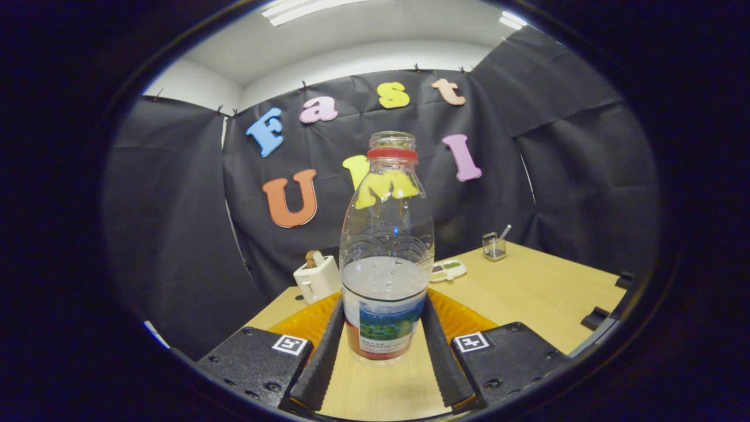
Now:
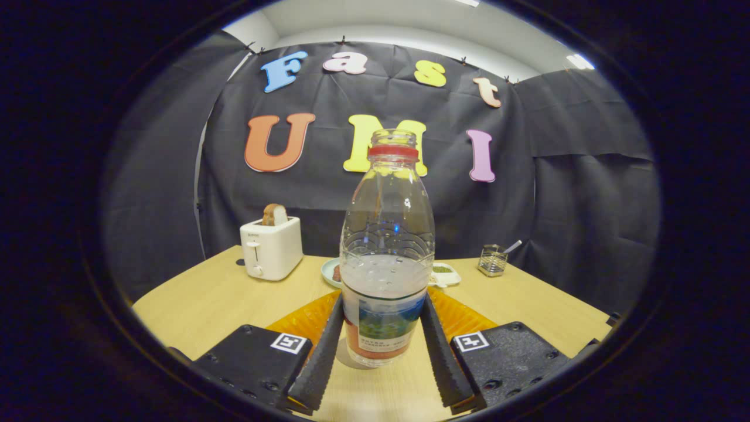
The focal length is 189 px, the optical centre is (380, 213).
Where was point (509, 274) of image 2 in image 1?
[511, 255]
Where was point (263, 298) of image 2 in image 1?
hidden
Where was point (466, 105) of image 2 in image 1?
[434, 114]
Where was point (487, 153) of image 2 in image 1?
[467, 152]
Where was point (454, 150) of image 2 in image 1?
[437, 160]
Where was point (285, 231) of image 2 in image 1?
[326, 268]
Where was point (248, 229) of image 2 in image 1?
[299, 273]
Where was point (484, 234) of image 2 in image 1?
[487, 224]
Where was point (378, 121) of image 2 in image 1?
[366, 159]
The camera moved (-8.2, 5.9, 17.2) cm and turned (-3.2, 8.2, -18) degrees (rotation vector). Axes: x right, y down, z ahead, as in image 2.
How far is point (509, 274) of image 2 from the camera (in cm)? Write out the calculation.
In image 1: (511, 255)
Lens distortion: too large to triangulate
Depth by eye ~ 56.4 cm
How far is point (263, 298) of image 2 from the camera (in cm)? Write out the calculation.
In image 1: hidden, so can't triangulate
Depth by eye ~ 33.9 cm
